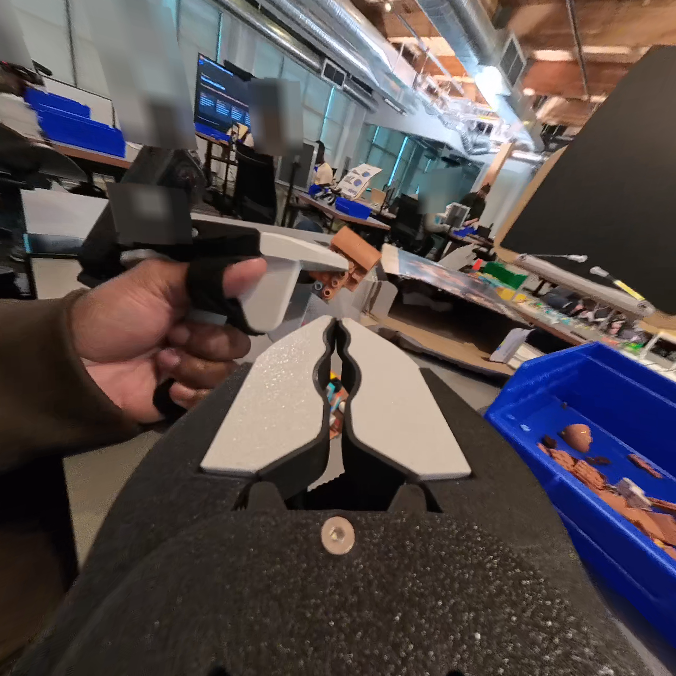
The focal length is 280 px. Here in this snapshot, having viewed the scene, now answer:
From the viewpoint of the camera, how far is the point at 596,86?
12.969ft

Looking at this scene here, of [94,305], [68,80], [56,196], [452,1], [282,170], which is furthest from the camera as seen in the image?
[68,80]

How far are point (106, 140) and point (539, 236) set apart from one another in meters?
1.781

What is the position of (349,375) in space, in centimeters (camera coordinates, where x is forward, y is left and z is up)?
(9.9, -0.4, -1.3)

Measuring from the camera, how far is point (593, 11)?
3.157m

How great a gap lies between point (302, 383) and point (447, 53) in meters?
6.570

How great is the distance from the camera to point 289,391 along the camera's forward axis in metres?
0.085

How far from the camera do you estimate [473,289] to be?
1.828 ft

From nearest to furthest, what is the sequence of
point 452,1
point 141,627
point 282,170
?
point 141,627 < point 282,170 < point 452,1

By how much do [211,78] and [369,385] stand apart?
6.372 m

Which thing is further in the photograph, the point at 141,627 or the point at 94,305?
the point at 94,305

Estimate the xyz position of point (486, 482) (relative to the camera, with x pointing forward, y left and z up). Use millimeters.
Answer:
(63, -33, -32)

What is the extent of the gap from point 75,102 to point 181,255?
2604 mm

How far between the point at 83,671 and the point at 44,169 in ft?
1.686

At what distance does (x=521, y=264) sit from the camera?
1.799ft

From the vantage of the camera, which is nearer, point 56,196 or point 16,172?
point 16,172

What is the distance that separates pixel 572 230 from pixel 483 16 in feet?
13.317

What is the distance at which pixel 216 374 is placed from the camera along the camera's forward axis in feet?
0.602

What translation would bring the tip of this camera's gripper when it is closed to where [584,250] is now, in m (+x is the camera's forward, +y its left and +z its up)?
(0.358, -0.437, 0.146)

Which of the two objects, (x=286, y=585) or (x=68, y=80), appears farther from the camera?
(x=68, y=80)

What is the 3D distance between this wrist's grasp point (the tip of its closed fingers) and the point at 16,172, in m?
0.471

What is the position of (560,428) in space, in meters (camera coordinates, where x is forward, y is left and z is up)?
(0.364, -0.285, -0.116)

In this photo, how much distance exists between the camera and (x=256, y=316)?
17.0cm

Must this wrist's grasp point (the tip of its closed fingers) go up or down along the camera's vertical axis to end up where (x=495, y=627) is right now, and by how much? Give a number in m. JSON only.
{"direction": "down", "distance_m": 0.050}

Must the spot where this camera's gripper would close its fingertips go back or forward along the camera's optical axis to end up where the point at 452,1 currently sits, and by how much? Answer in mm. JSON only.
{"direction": "forward", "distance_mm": 2483}

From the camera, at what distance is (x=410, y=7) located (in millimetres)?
4169

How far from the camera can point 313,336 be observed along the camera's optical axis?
11.1 cm
